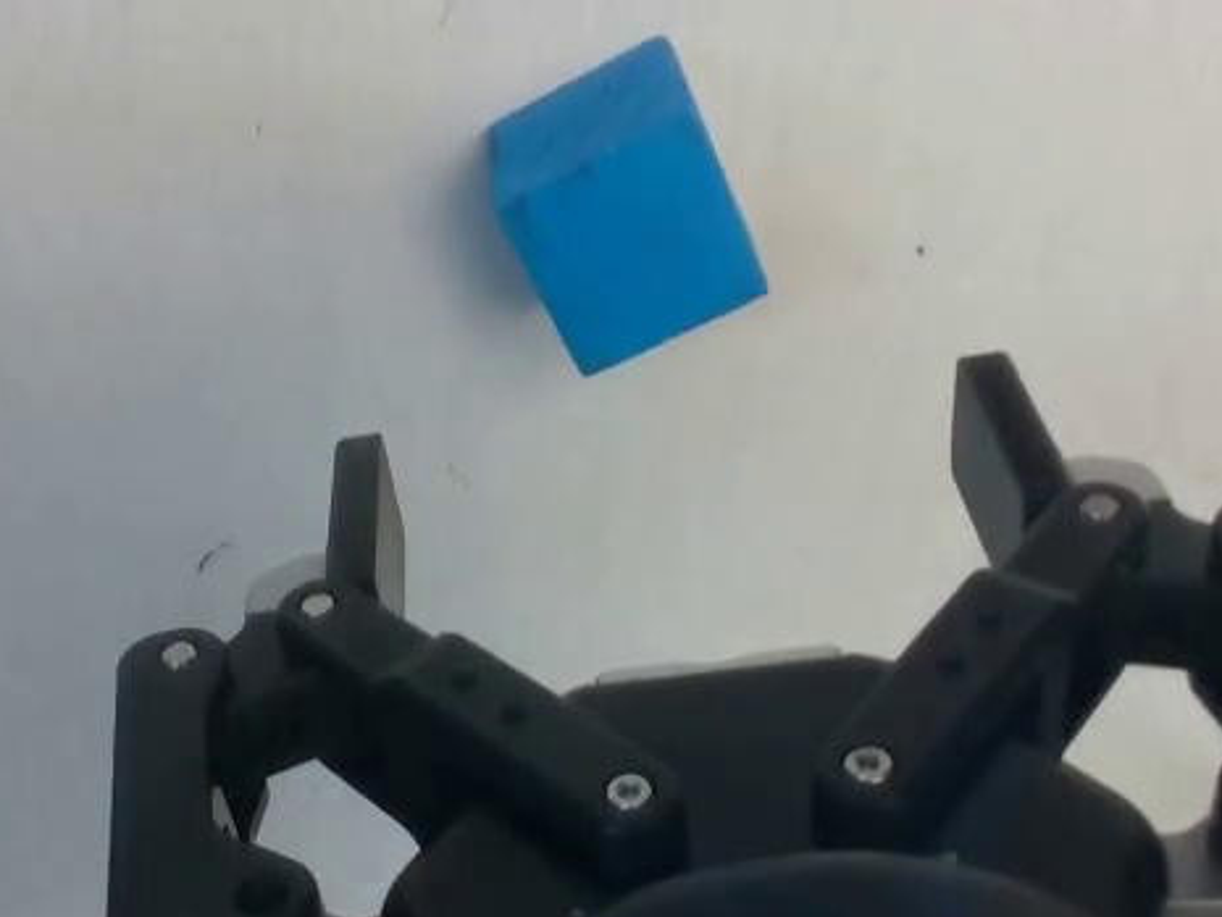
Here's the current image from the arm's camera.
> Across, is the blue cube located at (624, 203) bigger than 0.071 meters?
no
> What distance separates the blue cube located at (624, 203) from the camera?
The depth is 35.9 centimeters.
